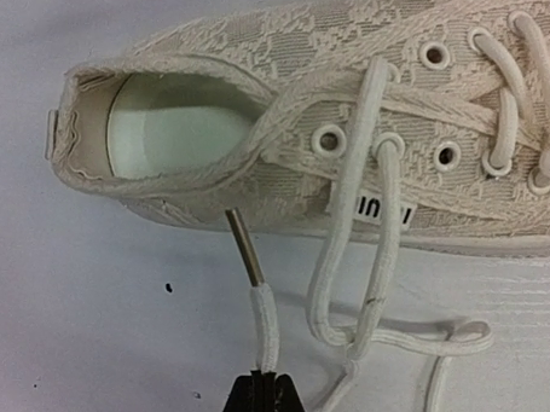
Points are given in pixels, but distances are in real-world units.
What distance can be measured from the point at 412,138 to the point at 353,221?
28 millimetres

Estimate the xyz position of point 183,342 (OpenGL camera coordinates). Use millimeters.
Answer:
(-47, -71, -201)

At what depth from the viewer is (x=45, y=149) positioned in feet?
0.748

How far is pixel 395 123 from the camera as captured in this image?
0.100m

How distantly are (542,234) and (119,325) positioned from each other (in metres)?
0.209

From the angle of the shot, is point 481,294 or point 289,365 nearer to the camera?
point 481,294

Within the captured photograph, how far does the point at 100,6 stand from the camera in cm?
20.8

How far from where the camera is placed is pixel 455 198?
10.6 cm

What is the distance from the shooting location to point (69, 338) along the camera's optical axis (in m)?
0.232

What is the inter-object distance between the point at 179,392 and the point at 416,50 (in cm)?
19.8

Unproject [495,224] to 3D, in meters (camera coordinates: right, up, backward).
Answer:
(0.064, -0.006, -0.108)

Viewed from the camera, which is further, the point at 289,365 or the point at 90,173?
the point at 289,365

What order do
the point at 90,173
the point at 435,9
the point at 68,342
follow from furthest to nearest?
the point at 68,342
the point at 90,173
the point at 435,9

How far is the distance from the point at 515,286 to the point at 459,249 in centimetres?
3.1

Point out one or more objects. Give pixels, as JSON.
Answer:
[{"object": "lace", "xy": [267, 323]}]

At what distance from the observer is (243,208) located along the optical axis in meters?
0.121

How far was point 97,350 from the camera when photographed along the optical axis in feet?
0.734

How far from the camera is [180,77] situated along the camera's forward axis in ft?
0.455
